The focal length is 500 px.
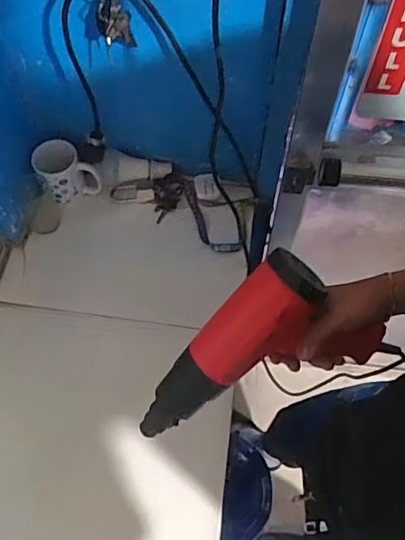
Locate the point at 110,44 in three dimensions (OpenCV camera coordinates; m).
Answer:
(-0.135, -0.329, 0.720)

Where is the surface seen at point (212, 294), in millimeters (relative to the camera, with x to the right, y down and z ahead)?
(16, 42, 859)

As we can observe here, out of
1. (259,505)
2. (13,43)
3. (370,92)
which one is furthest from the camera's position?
(259,505)

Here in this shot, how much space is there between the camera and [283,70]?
0.74 meters

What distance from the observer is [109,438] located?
755 mm

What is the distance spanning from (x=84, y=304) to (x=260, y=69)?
0.46 meters

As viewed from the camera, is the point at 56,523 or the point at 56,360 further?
the point at 56,360

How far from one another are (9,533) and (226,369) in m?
0.42

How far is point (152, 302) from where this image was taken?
84.5cm

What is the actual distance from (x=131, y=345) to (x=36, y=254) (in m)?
0.26

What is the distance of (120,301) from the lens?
2.783ft

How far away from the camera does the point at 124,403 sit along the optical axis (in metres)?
0.77

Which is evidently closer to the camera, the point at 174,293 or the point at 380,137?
the point at 380,137

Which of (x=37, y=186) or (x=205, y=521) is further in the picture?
(x=37, y=186)

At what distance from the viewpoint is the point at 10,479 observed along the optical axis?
716 mm

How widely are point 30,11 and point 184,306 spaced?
502mm

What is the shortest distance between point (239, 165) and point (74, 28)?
37.1cm

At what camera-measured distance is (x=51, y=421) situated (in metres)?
0.75

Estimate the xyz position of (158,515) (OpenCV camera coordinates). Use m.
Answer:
(-0.064, 0.348, 0.717)

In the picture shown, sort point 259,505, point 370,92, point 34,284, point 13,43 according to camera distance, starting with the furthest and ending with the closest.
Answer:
point 259,505, point 34,284, point 13,43, point 370,92

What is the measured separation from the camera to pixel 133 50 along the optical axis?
28.88 inches

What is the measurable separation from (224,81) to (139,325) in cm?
40.6

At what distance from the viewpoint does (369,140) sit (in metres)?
0.77
